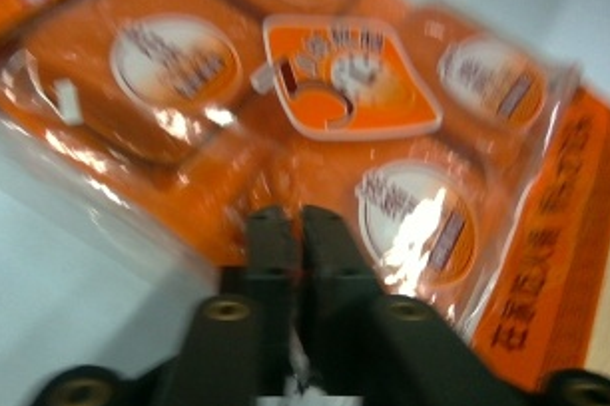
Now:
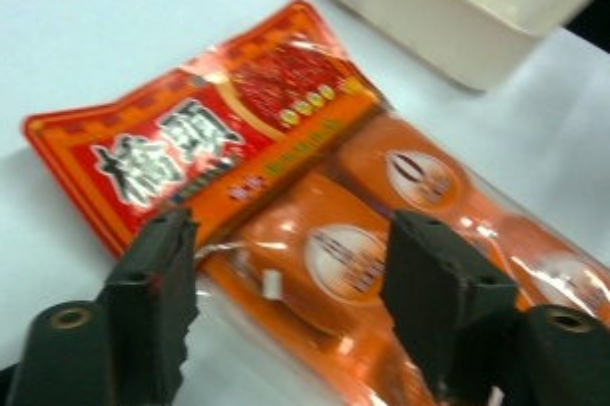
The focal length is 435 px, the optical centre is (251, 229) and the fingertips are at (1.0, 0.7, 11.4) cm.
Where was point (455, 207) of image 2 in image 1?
[342, 0]
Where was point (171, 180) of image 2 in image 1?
out of view
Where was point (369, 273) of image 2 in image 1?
[201, 74]
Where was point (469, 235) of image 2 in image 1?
[359, 31]
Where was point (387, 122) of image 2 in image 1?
out of view
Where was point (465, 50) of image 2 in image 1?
out of view
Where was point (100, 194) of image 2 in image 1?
out of view
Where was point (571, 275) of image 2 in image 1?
[488, 70]
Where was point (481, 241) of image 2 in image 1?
[375, 39]
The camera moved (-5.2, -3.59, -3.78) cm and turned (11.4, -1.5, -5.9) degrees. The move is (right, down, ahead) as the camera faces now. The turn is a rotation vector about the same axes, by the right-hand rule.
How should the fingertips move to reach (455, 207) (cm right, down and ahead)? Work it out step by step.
Match in image 1: (342, 0)
Lens distortion: small
Corrected for the turn = (342, 0) rotated by (-11.4, 1.5, 5.9) degrees = (364, 110)
Shift in y = 110 - 207 = -97 px
Pixels from centre = 110 - 229 = -119 px
Depth = (focal length * move down - pixels from centre * move ahead) / shift = (435 * (-3.59) - (-119) * (-3.78)) / (-97) = (-1561.65 - 449.82) / (-97) = -2011.47 / (-97) = 20.7 cm
Right of the camera = (x - centre x) * depth / focal length = (455 - 251) * 20.7 / 435 = 9.7 cm
Down from the camera = (y - centre y) * depth / focal length = (207 - 229) * 20.7 / 435 = -1.0 cm
From the fingertips = (right, down, depth) - fingertips = (9.7, -1.0, 20.7) - (1.0, 0.7, 11.4) = (8.7, -1.7, 9.3) cm
Between the fingers? no
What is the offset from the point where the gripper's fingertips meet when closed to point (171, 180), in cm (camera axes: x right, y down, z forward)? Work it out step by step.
Match in image 1: out of view, so can't triangulate
Estimated depth ~ 18.3 cm
Right of the camera = (x - centre x) * depth / focal length = (171 - 251) * 18.3 / 435 = -3.4 cm
Down from the camera = (y - centre y) * depth / focal length = (180 - 229) * 18.3 / 435 = -2.1 cm
From the fingertips = (right, down, depth) - fingertips = (-3.4, -2.1, 18.3) - (1.0, 0.7, 11.4) = (-4.4, -2.8, 6.9) cm
Between the fingers? no
